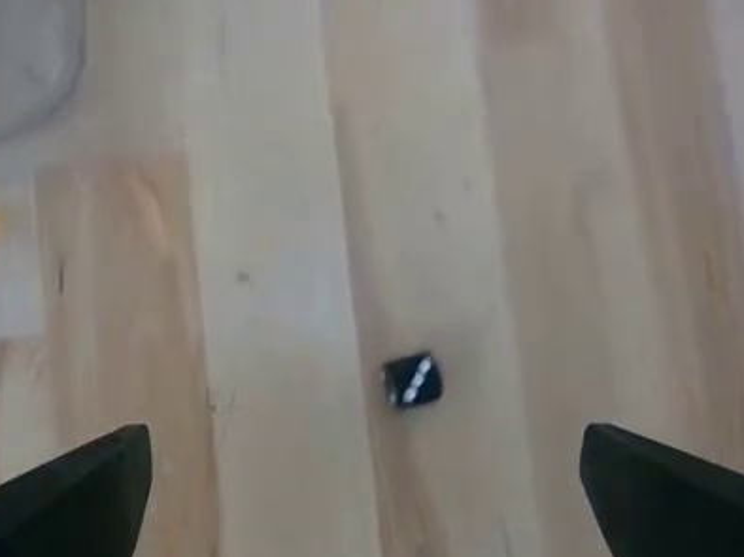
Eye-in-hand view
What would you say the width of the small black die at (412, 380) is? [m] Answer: 0.015 meters
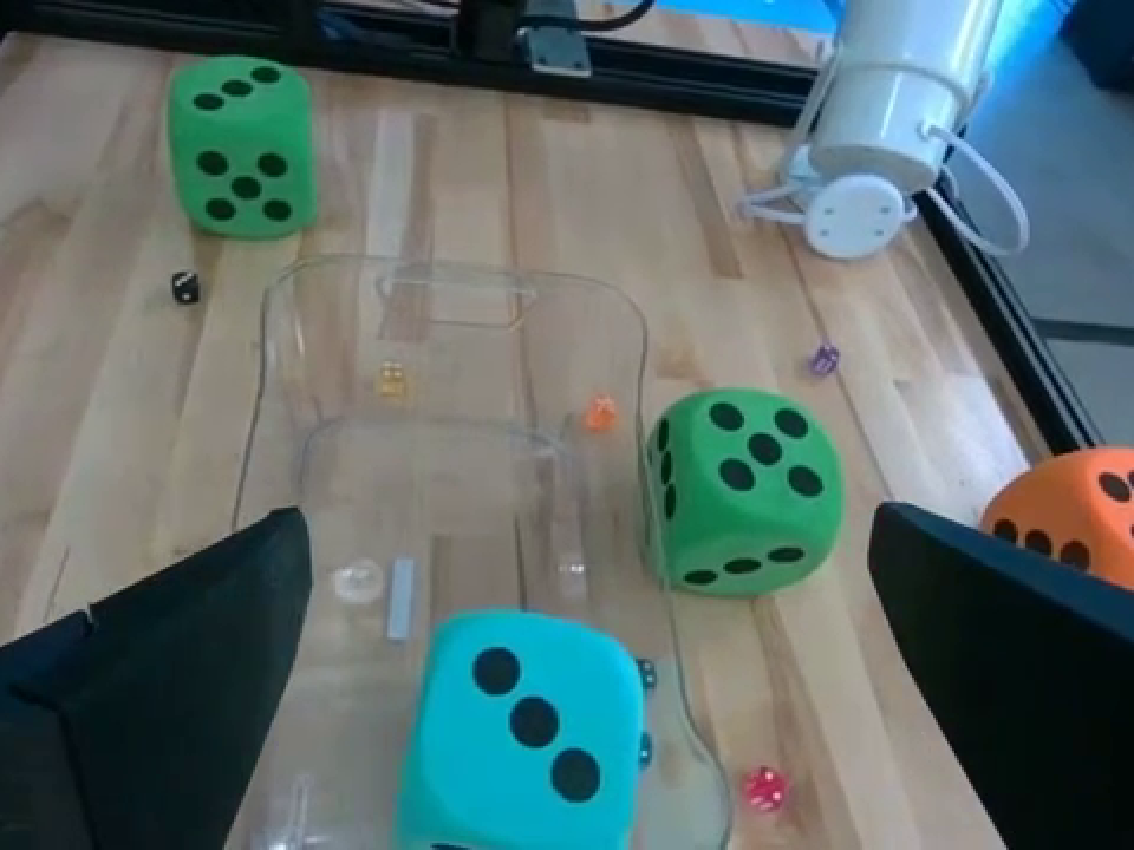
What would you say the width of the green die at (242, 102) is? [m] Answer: 0.076 meters
